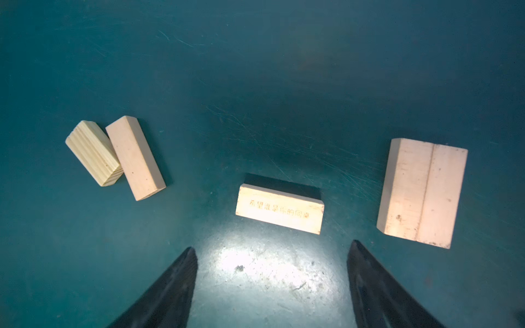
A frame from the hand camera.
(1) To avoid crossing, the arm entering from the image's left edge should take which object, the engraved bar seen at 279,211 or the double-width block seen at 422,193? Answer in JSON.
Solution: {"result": "the engraved bar"}
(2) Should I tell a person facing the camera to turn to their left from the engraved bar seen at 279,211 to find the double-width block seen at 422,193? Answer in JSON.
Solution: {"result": "yes"}
